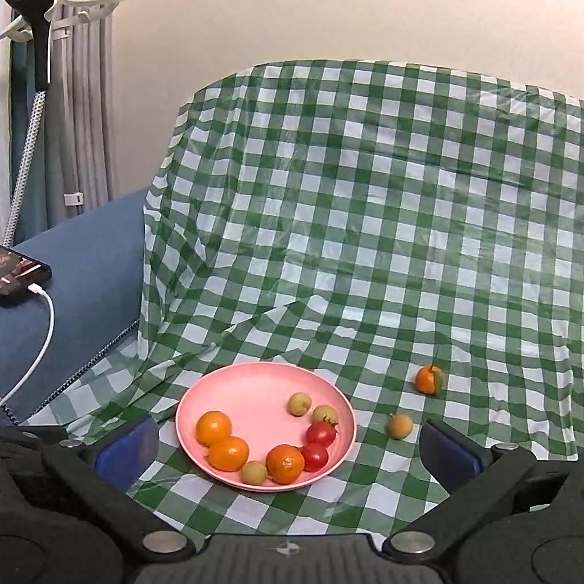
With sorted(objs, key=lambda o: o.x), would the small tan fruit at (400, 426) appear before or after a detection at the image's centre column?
after

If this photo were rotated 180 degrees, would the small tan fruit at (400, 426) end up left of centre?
yes

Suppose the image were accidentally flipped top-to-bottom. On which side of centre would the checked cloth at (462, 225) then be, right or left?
right

